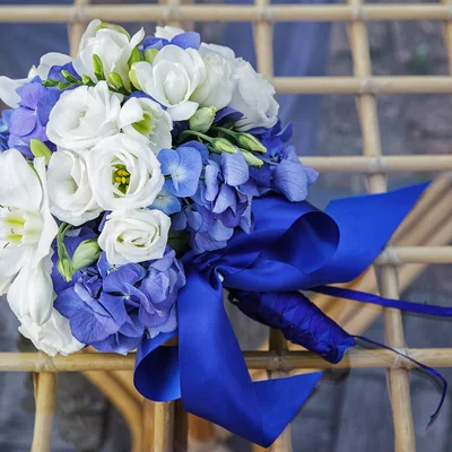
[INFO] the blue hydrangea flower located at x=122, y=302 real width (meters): 0.08
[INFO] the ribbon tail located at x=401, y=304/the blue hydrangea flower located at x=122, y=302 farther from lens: ribbon tail
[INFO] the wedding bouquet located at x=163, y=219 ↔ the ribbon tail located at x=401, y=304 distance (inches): 9
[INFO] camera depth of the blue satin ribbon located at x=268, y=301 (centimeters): 66
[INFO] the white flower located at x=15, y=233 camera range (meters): 0.59
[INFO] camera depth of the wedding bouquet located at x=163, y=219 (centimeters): 57
